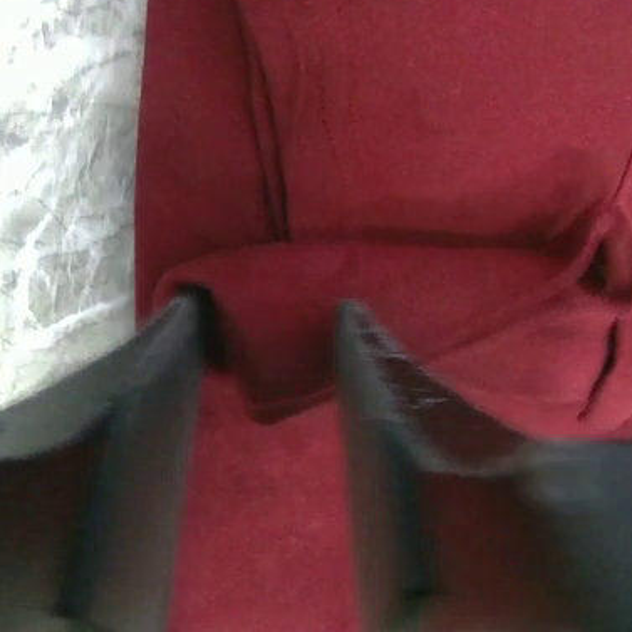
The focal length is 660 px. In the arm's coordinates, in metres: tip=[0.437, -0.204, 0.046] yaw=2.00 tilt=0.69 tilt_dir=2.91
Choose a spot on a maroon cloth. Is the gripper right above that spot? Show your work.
Maroon cloth: pixel (475, 79)
Going straight down, the gripper lands at: (256, 301)
Gap right in the picture ~ 0.070 m
Gap up in the picture ~ 0.046 m
Picture right, in the arm's axes = (cos(yaw), sin(yaw)) = (cos(2.00), sin(2.00)) = (-0.416, 0.909)
Picture up, in the arm's axes = (-sin(yaw), cos(yaw)) = (-0.909, -0.416)
Move = gap right * picture right + gap up * picture up = 0.070 * (-0.416, 0.909) + 0.046 * (-0.909, -0.416) = (-0.071, 0.044) m
New position = tip + move = (0.437, -0.204) + (-0.071, 0.044) = (0.366, -0.160) m
Distance to move = sqrt((-0.071)**2 + 0.044**2) = 0.084 m
Lined up (within 0.02 m)? 0.084 >= 0.02, so no
